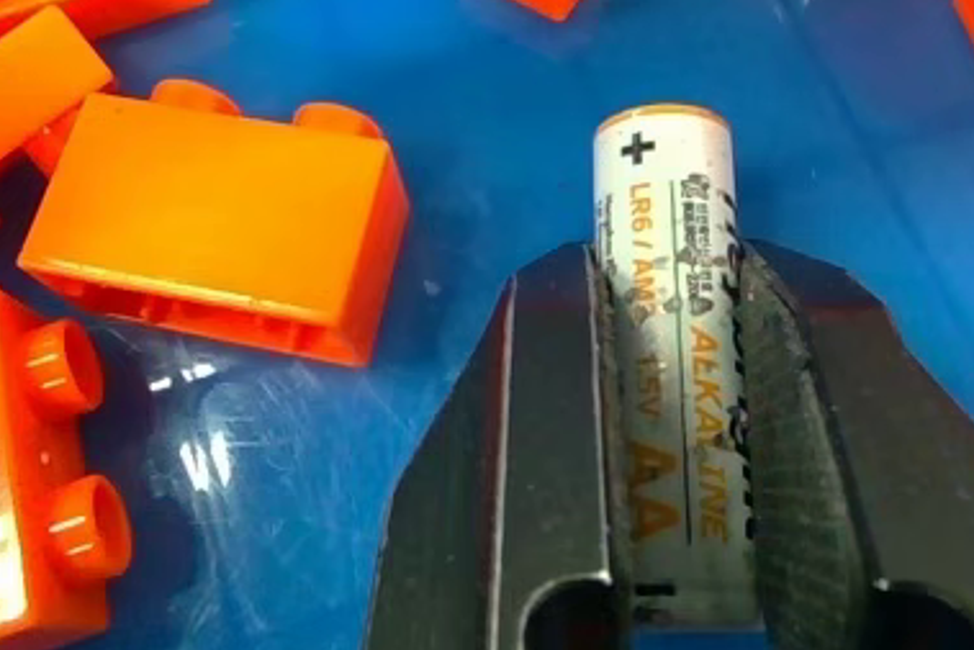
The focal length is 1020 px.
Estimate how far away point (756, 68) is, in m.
0.128
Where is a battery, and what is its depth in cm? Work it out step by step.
Pixel: (679, 337)
Edges: (656, 105), (691, 631)
Span in the image = sqrt((691 - 656)^2 + (631 - 105)^2) = 527 px
Physical span: about 4.9 cm
Distance from the camera = focal length * physical span / span in the image = 1020 * 4.9 / 527 = 9.5 cm
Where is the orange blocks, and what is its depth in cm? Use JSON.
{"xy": [222, 224], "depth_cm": 10.5}
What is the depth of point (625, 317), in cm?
9.4
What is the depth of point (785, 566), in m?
0.074
